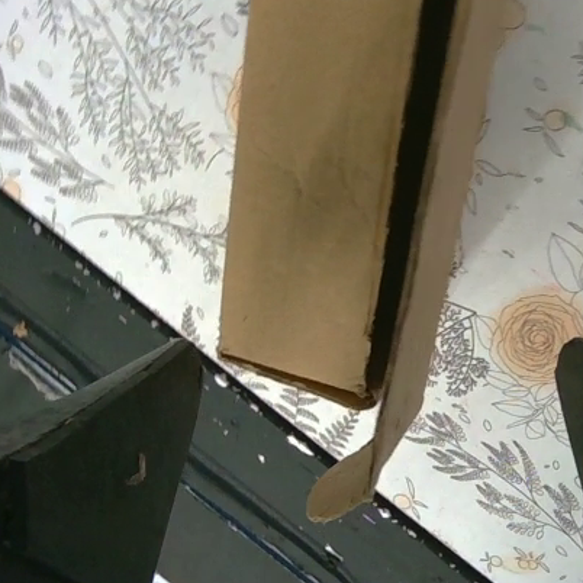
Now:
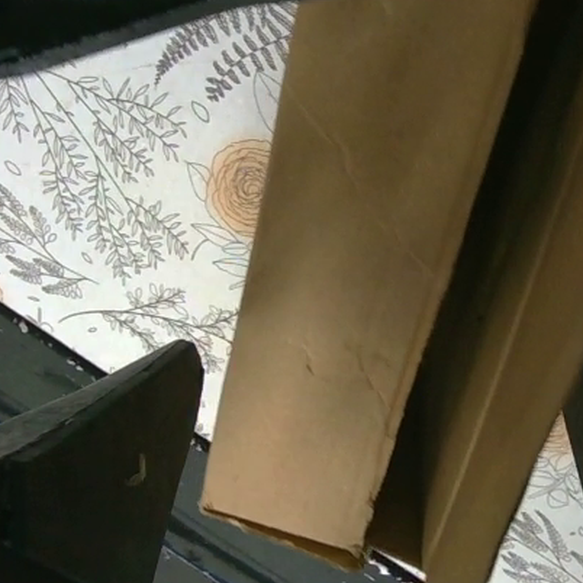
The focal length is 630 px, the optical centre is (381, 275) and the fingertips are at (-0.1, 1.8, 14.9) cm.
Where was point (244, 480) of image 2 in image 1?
[252, 321]
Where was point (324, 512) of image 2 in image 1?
[325, 352]
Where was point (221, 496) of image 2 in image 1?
[234, 339]
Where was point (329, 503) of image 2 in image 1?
[329, 341]
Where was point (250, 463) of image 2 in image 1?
[255, 302]
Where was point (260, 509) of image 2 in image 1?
[269, 352]
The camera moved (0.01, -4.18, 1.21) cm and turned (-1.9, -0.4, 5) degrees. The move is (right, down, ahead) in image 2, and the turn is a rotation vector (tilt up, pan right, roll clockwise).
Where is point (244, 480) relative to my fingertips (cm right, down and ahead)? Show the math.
Match in image 1: (252, 321)
Lens distortion: small
With the camera's turn undone = (252, 321) rotated by (1.9, 0.4, -5) degrees = (260, 311)
Shift in y = 311 - 480 = -169 px
Pixels from centre = 311 - 275 = 36 px
Depth = (focal length * move down - pixels from centre * move ahead) / shift = (630 * (-4.18) - 36 * 1.21) / (-169) = (-2633.4 - 43.56) / (-169) = -2676.96 / (-169) = 15.8 cm
Right of the camera = (x - centre x) * depth / focal length = (244 - 381) * 15.8 / 630 = -3.4 cm
Down from the camera = (y - centre y) * depth / focal length = (480 - 275) * 15.8 / 630 = 5.1 cm
Offset = (right, down, depth) - fingertips = (-3.4, 5.1, 15.8) - (-0.1, 1.8, 14.9) = (-3.3, 3.3, 0.9) cm
Between the fingers? no
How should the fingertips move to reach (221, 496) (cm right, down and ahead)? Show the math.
Match in image 1: (234, 339)
Lens distortion: small
With the camera's turn undone = (234, 339) rotated by (1.9, 0.4, -5) degrees = (244, 330)
Shift in y = 330 - 496 = -166 px
Pixels from centre = 330 - 275 = 55 px
Depth = (focal length * move down - pixels from centre * move ahead) / shift = (630 * (-4.18) - 55 * 1.21) / (-166) = (-2633.4 - 66.55) / (-166) = -2699.95 / (-166) = 16.3 cm
Right of the camera = (x - centre x) * depth / focal length = (221 - 381) * 16.3 / 630 = -4.1 cm
Down from the camera = (y - centre y) * depth / focal length = (496 - 275) * 16.3 / 630 = 5.7 cm
Offset = (right, down, depth) - fingertips = (-4.1, 5.7, 16.3) - (-0.1, 1.8, 14.9) = (-4.0, 3.9, 1.4) cm
Between the fingers? no
